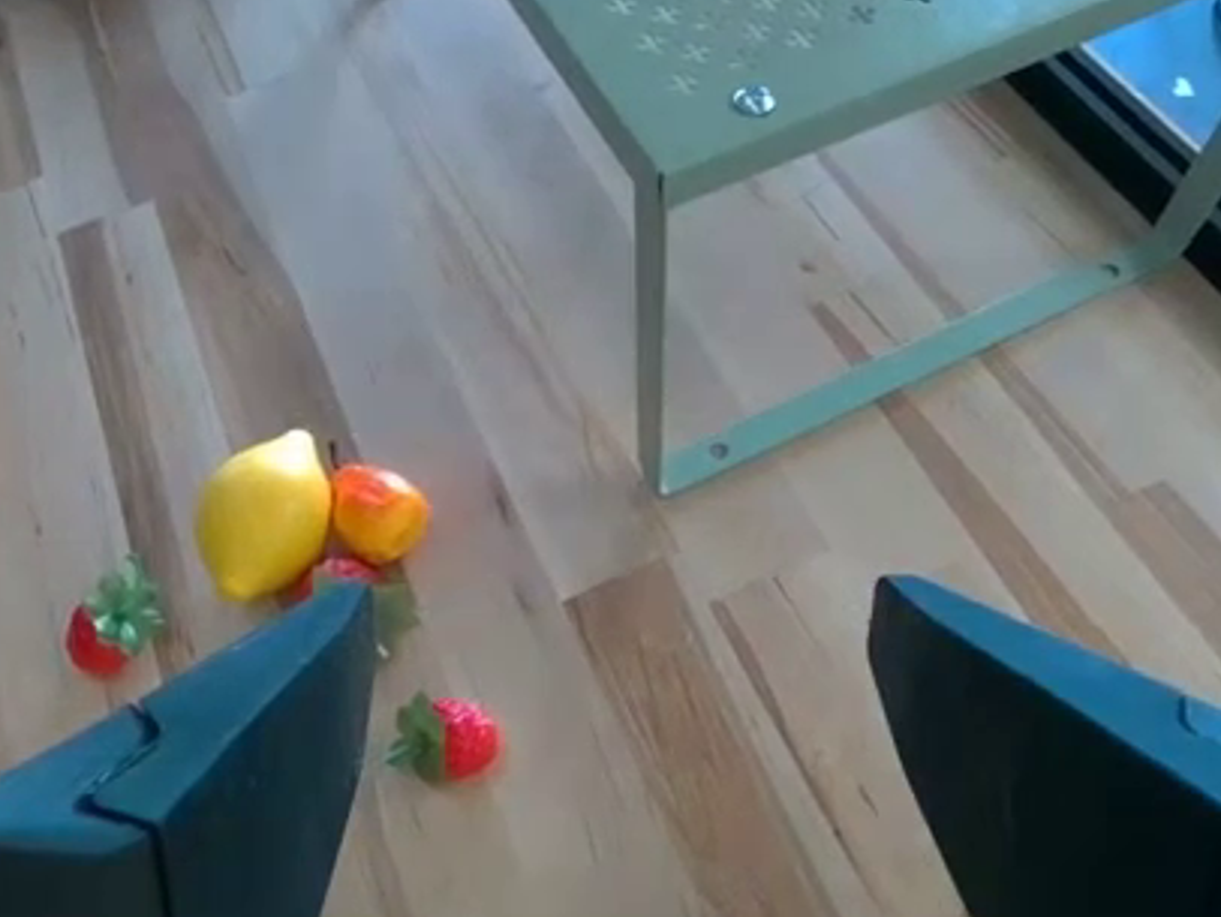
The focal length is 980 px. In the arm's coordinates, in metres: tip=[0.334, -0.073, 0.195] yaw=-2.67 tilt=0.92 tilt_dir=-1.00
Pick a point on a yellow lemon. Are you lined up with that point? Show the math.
Yellow lemon: pixel (266, 491)
Where the gripper would land, going straight down: (672, 872)
Gap right in the image: about -0.123 m
Gap up in the image: about 0.109 m
Image right, in the arm's axes = (cos(yaw), sin(yaw)) = (cos(-2.67), sin(-2.67)) = (-0.891, -0.454)
Image up, in the arm's axes = (-sin(yaw), cos(yaw)) = (0.454, -0.891)
Move = gap right * image right + gap up * image up = -0.123 * (-0.891, -0.454) + 0.109 * (0.454, -0.891) = (0.159, -0.041) m
New position = tip + move = (0.334, -0.073) + (0.159, -0.041) = (0.493, -0.114) m
Distance to move = sqrt(0.159^2 + (-0.041)^2) = 0.164 m
Lined up (within 0.02 m)? 0.164 >= 0.02, so no
